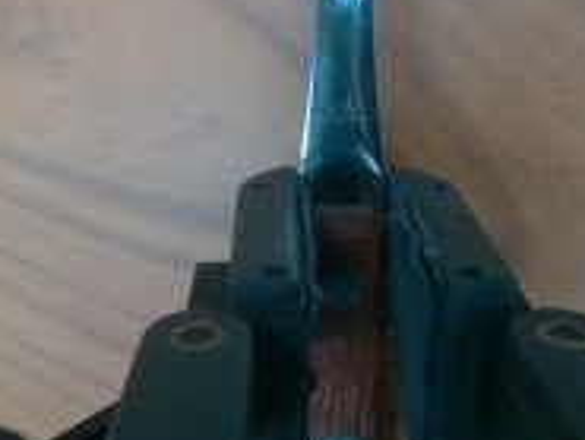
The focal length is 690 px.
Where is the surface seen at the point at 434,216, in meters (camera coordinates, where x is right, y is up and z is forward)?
(0.017, 0.000, 0.084)

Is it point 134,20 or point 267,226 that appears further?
point 134,20

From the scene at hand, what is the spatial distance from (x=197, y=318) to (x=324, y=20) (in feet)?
0.135

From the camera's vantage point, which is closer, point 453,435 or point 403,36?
point 453,435

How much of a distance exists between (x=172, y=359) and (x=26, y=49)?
0.083 m

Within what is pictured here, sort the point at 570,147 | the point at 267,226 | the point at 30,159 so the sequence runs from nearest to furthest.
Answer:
the point at 267,226 < the point at 570,147 < the point at 30,159

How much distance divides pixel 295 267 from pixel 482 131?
0.167 feet

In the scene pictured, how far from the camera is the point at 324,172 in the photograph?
9.4 centimetres

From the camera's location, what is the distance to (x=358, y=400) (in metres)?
0.097

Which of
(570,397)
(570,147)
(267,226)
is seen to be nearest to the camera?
(570,397)

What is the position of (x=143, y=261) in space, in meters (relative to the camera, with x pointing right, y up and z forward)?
(-0.028, -0.008, 0.131)

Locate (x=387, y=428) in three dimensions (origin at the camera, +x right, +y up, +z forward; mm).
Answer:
(16, -34, 114)

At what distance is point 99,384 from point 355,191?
0.253 ft

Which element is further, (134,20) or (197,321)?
(134,20)

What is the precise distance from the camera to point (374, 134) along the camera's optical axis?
0.095m

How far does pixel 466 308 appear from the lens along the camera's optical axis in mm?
74

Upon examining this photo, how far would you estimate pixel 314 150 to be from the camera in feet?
0.304

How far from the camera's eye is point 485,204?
0.375 ft

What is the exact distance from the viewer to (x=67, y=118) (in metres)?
0.127

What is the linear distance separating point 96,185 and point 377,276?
62mm

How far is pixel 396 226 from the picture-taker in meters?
0.087

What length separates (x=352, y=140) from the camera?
0.092 meters

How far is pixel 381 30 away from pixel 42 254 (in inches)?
3.10
